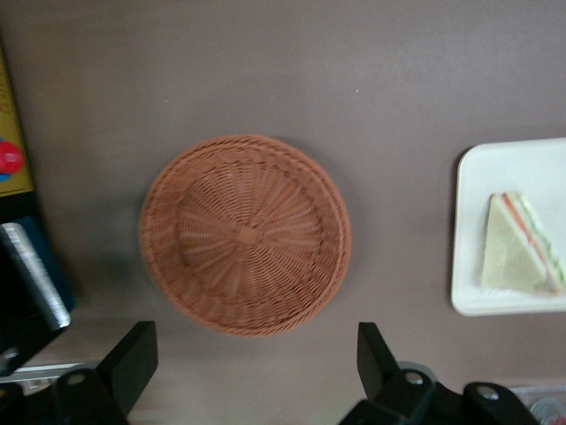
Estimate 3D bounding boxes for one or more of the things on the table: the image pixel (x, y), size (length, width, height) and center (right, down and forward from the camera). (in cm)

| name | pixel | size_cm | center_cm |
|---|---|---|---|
| brown wicker basket | [243, 235] | [28.2, 28.1, 5.8] | [-5.2, 3.7, 49.8] |

